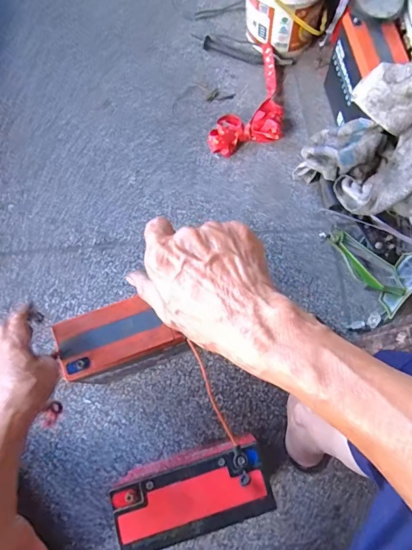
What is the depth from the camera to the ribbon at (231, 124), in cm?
81.6
